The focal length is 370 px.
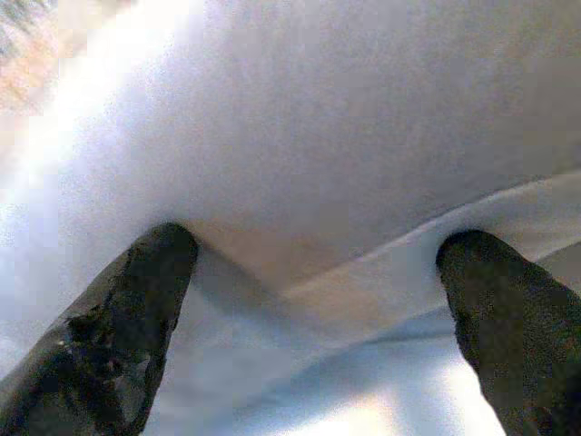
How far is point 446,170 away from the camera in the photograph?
0.273 feet

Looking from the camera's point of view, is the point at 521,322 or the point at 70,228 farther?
the point at 70,228

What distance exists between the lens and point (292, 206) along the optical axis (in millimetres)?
94

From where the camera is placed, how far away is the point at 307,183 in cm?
9.0

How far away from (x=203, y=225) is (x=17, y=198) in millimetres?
47

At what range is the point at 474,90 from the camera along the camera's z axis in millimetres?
73

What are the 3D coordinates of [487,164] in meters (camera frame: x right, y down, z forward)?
(0.046, -0.011, 0.084)

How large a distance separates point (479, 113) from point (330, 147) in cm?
3.2

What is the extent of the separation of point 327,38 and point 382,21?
0.036 feet

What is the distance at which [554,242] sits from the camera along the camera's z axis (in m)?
0.089

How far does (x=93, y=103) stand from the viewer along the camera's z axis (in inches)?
3.77

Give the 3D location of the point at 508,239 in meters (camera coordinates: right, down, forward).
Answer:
(0.054, 0.006, 0.090)

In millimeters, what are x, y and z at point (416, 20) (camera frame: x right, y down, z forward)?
(24, -36, 68)

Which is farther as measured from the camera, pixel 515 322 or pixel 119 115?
pixel 119 115

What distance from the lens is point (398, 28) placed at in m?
0.070

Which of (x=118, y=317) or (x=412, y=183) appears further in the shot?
(x=412, y=183)

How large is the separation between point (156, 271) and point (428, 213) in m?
0.064

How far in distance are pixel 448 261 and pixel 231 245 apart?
5.5cm

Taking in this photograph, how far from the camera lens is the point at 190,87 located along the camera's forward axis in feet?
0.273

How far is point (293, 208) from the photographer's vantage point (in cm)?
9.4

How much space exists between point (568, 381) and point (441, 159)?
4.6 centimetres
